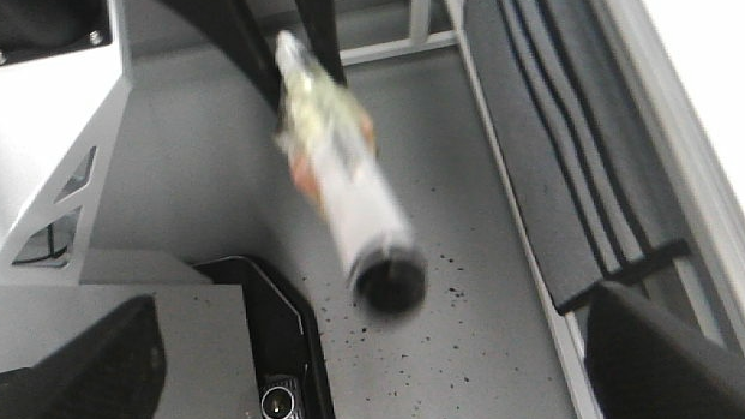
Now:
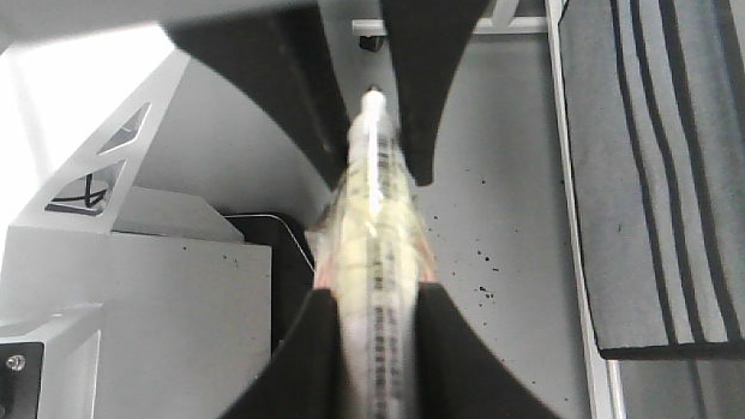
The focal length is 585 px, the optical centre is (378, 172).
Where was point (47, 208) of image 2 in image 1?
[13, 264]
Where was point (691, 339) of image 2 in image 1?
[617, 264]
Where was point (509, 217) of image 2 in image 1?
[463, 217]
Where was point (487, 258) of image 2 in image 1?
[451, 260]
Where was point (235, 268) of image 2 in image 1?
[207, 308]
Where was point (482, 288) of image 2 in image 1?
[452, 289]
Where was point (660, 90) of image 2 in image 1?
[548, 58]
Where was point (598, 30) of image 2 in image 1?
[494, 22]
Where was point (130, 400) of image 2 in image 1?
out of view
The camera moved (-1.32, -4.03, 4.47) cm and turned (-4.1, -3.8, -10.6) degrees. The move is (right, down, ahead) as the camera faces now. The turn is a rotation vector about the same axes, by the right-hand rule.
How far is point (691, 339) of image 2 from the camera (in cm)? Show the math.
Same point in image 1: (617, 264)
Lens distortion: small
Without the rotation = (617, 264) rotated by (4.1, 3.8, 10.6) degrees = (643, 270)
Disparity in y = 270 - 339 = -69 px
Pixels from centre = 270 - 172 = 98 px
Depth = (focal length × move down - pixels from centre × move ahead) / disparity = (585 × (-4.03) - 98 × 4.47) / (-69) = (-2357.55 - 438.06) / (-69) = -2795.61 / (-69) = 40.5 cm
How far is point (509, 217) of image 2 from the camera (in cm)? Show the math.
Same point in image 1: (463, 217)
Lens distortion: small
Without the rotation = (463, 217) rotated by (4.1, 3.8, 10.6) degrees = (496, 194)
Disparity in y = 194 - 217 = -23 px
Pixels from centre = 194 - 172 = 22 px
Depth = (focal length × move down - pixels from centre × move ahead) / disparity = (585 × (-4.03) - 22 × 4.47) / (-23) = (-2357.55 - 98.34) / (-23) = -2455.89 / (-23) = 106.8 cm
